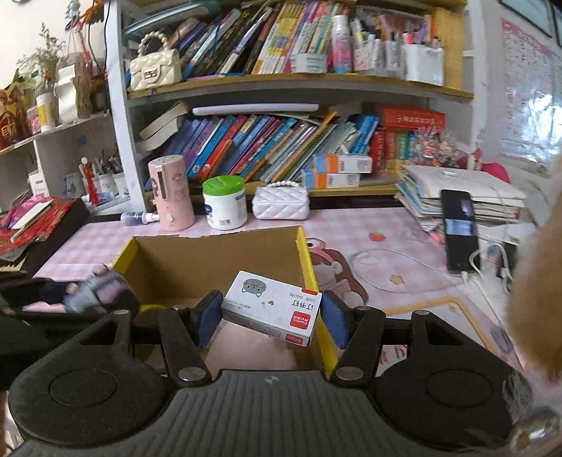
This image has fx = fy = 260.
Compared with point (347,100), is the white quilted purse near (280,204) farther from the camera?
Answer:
no
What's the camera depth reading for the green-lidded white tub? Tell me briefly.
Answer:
Depth: 553 millimetres.
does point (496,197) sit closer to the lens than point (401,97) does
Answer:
yes
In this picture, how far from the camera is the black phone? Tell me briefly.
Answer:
It's roughly 423 millimetres from the lens.
